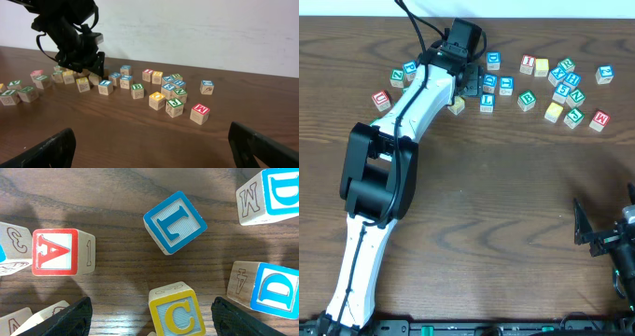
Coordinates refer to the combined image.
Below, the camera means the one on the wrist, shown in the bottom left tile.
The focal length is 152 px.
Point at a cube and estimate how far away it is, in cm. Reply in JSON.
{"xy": [56, 252], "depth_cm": 9.4}
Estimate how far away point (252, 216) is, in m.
0.108
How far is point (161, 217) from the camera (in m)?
0.095
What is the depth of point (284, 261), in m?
0.123
